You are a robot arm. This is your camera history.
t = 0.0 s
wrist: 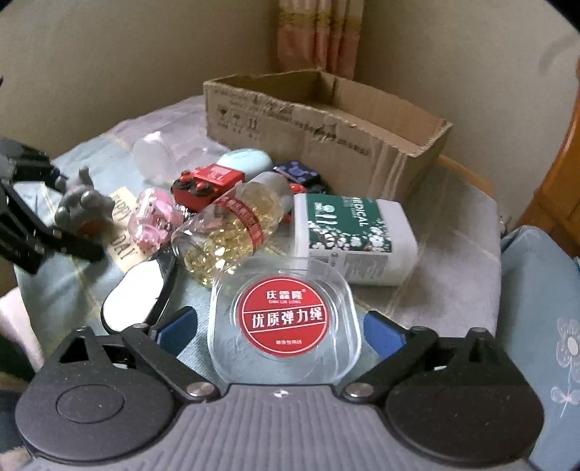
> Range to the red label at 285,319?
Approximately 11.8 cm.
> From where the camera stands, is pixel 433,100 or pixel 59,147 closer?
Pixel 59,147.
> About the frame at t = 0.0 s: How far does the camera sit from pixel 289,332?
Approximately 11.4 cm.
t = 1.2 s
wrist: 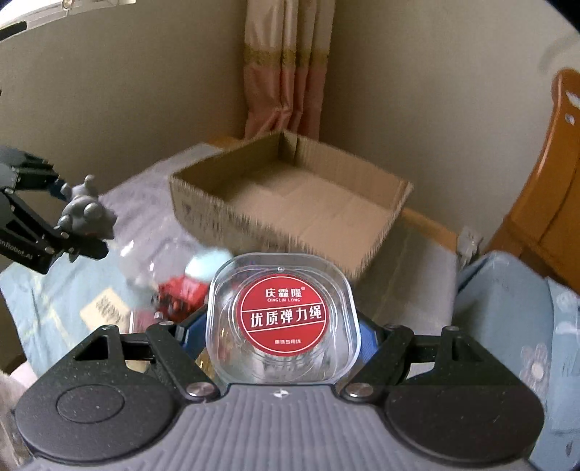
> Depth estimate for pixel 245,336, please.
Approximately 11.1 cm.
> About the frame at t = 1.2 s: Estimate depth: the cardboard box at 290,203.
Approximately 39.6 cm.
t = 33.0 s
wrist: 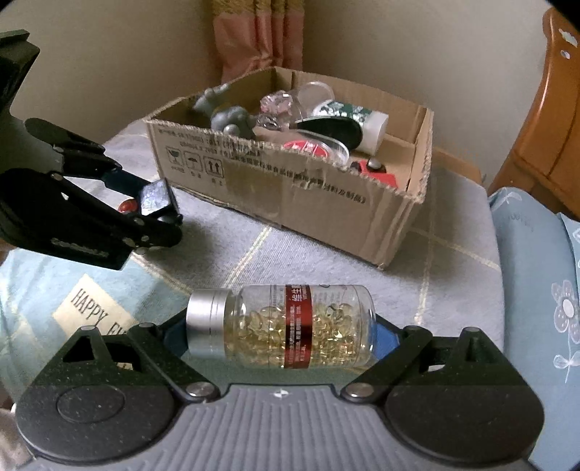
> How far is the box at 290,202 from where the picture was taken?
Approximately 20.6 cm.
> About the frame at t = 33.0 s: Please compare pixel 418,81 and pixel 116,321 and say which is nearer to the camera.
Pixel 116,321.
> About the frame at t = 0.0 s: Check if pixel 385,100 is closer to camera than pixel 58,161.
Nope.
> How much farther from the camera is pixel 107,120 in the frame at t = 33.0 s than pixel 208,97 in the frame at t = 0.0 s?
20.1 cm.
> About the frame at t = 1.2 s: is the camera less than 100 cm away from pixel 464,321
Yep.
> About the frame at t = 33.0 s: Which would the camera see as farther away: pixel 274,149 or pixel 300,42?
Pixel 300,42.
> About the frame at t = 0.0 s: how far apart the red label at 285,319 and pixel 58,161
Approximately 38.8 cm.
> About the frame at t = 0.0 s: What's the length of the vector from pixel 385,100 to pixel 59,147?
Approximately 67.6 cm.
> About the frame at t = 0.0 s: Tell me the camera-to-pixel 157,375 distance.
Approximately 6.1 cm.
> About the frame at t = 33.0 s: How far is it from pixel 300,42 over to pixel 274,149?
Approximately 66.8 cm.
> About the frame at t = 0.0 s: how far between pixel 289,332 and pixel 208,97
Approximately 28.6 cm.
